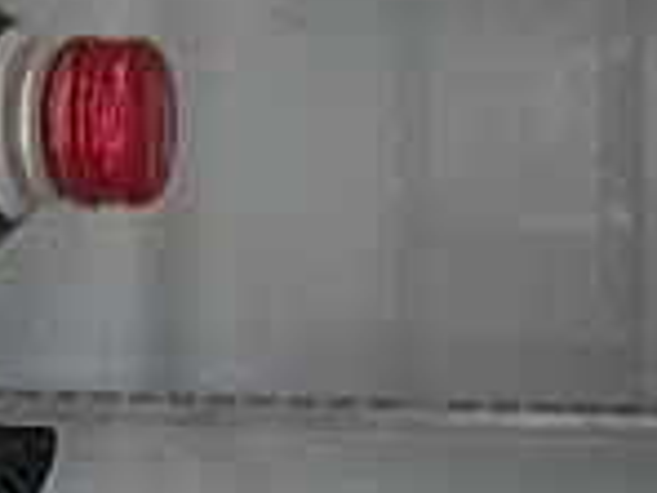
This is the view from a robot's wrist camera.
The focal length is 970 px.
Question: Need depth of the surface at (68, 144) from the camera. (Unit: centimeters) Number only.
Answer: 20.0

Question: Depth reading at the surface at (246, 330)? (Unit: centimeters) Number only.
Answer: 37.8

Question: Give me the range from the camera to the surface at (326, 259). (Unit: centimeters) Number only.
Answer: 37.1

Question: Hey, which is nearer the camera, the surface at (193, 157) or the surface at (117, 64)?
Answer: surface at (117, 64)

